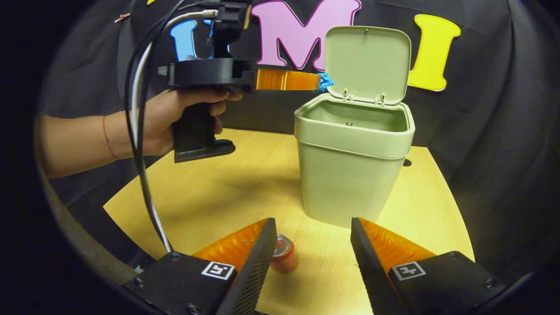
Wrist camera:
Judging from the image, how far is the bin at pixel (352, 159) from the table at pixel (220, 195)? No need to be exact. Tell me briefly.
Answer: Best guess: 0.41 m.
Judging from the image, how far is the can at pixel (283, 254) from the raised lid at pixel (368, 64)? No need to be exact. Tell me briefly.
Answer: Best guess: 0.44 m.
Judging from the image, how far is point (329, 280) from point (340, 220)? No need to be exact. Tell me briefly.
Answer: Best guess: 0.16 m.
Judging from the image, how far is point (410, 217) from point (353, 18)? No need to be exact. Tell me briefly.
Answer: Best guess: 0.65 m.
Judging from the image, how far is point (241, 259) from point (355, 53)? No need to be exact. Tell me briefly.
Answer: Best guess: 0.44 m.
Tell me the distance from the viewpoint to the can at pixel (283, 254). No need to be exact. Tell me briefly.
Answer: Roughly 0.25 m from the viewpoint.
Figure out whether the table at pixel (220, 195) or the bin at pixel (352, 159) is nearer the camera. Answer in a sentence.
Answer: That's the bin.
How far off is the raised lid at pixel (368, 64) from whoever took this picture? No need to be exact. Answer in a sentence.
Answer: Its depth is about 0.33 m.
